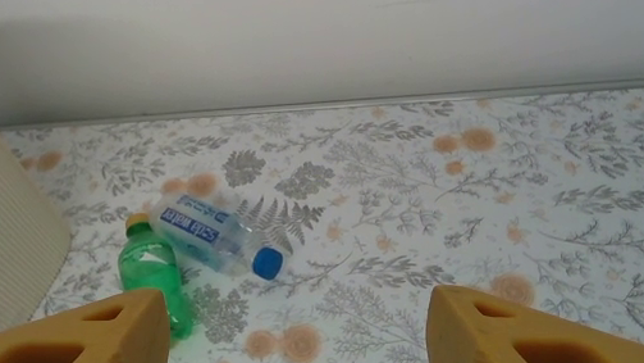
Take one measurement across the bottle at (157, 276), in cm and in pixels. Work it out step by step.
Actual size ≈ 6.0 cm
Edges: (123, 287), (178, 270)
Apparent size = √((178 - 123)² + (287 - 270)²) = 58 px
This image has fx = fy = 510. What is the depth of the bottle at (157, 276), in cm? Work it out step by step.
Depth = focal length × actual size / apparent size = 510 × 6.0 / 58 = 52.8 cm
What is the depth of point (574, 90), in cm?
66.0
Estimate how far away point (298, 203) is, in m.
0.617
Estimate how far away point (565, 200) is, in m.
0.551
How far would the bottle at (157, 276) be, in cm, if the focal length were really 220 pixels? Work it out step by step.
Depth = focal length × actual size / apparent size = 220 × 6.0 / 58 = 22.8 cm
